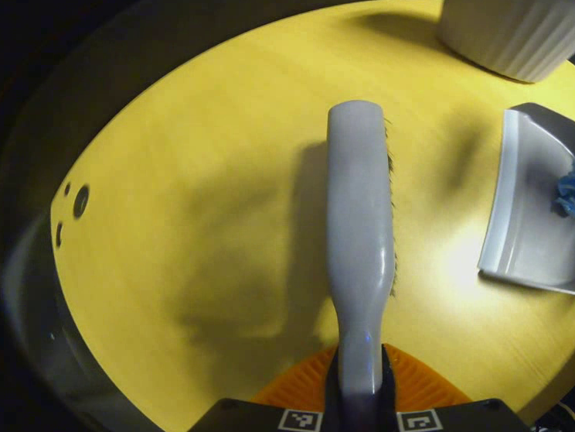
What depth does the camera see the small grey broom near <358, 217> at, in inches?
4.2
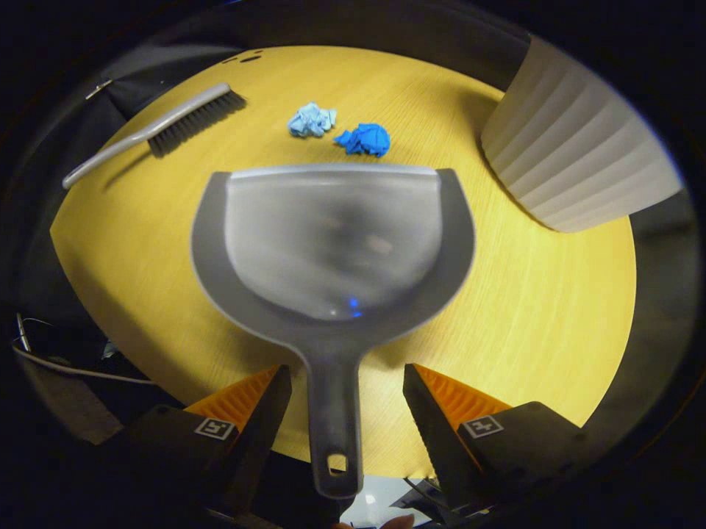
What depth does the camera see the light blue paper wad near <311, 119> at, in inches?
7.7
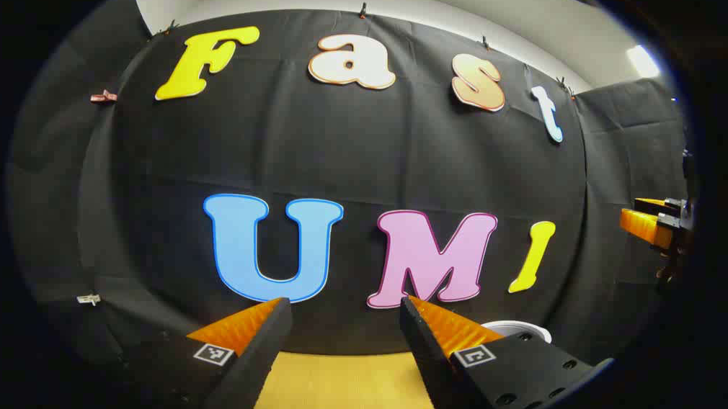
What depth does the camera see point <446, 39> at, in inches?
19.6
